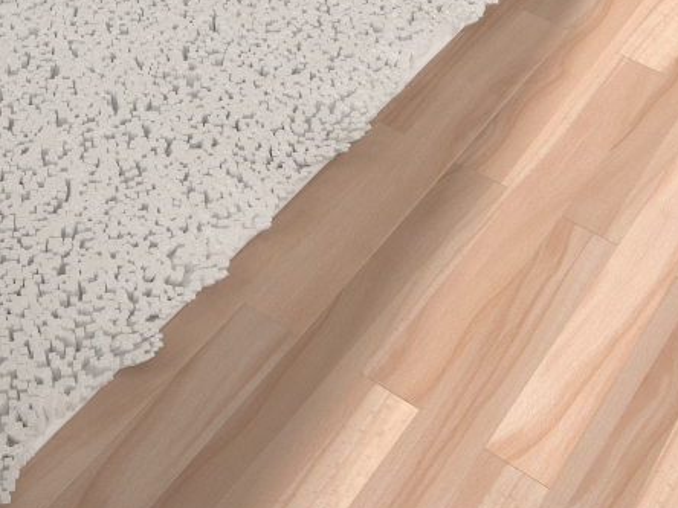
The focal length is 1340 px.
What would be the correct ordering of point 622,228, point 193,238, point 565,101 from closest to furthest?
point 193,238 → point 622,228 → point 565,101

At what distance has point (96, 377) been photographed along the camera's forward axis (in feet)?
5.22

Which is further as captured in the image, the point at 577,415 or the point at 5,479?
the point at 577,415

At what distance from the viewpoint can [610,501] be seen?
1.62 m

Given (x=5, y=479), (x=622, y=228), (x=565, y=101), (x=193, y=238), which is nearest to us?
(x=5, y=479)

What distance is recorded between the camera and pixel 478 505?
159 cm

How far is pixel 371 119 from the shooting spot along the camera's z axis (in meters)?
1.99

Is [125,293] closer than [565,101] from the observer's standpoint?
Yes

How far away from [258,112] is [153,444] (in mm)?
553

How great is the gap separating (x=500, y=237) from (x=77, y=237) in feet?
1.89

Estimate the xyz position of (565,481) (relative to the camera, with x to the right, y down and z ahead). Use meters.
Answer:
(0.26, 0.25, 1.63)

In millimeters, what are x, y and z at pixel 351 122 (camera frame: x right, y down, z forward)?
(19, -190, 1967)

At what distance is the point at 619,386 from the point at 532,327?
13cm

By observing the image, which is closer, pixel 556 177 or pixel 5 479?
pixel 5 479

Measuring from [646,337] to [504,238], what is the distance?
23 centimetres

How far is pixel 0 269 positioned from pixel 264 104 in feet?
1.57

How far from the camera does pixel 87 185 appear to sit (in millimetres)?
1784

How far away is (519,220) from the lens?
1912 mm

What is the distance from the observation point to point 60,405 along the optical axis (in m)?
1.55

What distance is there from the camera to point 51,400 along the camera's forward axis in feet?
5.09

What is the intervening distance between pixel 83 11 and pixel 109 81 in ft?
0.56

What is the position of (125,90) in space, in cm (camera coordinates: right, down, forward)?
(-31, -23, 192)

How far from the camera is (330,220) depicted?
1855 mm
